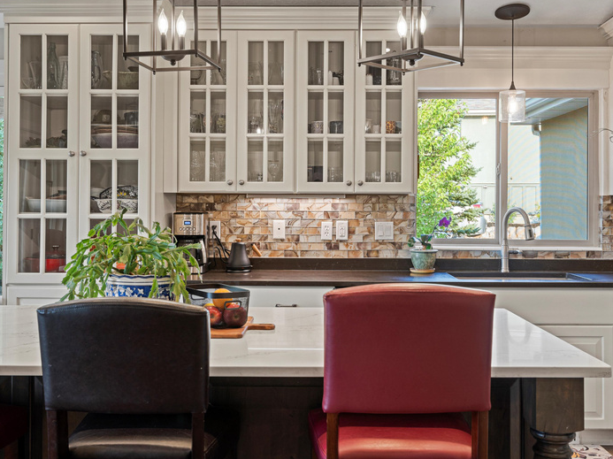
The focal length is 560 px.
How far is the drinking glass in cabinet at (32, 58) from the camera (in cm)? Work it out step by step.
Endpoints: (31, 35), (31, 89)
Physical size ~ 31.2 cm
Apparent size = 89 - 35 = 54 px
Distance = focal length * physical size / apparent size = 560 * 31.2 / 54 = 323.6 cm
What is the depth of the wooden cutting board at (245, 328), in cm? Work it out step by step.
Endpoints: (212, 338), (267, 323)
Physical size ~ 17.7 cm
Apparent size = sqrt((267 - 212)**2 + (338 - 323)**2) = 57 px
Distance = focal length * physical size / apparent size = 560 * 17.7 / 57 = 173.9 cm
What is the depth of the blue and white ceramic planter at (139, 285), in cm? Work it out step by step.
Endpoints: (106, 285), (170, 288)
Physical size ~ 18.7 cm
Apparent size = sqrt((170 - 106)**2 + (288 - 285)**2) = 64 px
Distance = focal length * physical size / apparent size = 560 * 18.7 / 64 = 163.6 cm
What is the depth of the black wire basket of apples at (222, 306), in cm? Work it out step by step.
Endpoints: (187, 291), (249, 291)
Physical size ~ 19.8 cm
Apparent size = 249 - 187 = 62 px
Distance = focal length * physical size / apparent size = 560 * 19.8 / 62 = 178.8 cm
